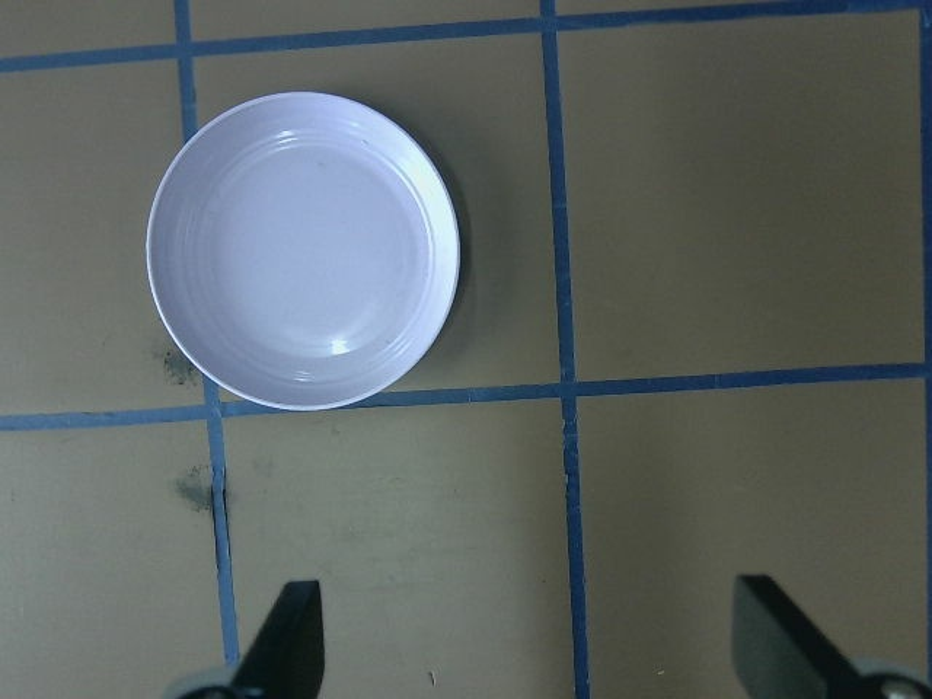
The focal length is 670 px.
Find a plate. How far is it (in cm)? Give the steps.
Location: (302, 241)
Edges: (302, 93), (302, 408)
Span in pixels = 408 − 93 = 315 px
True span ≈ 19.7 cm
Depth = focal length × true span / span in pixels = 670 × 19.7 / 315 = 41.9 cm
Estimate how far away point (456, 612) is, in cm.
45.9
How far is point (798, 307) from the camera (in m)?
0.442
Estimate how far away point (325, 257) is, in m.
0.446
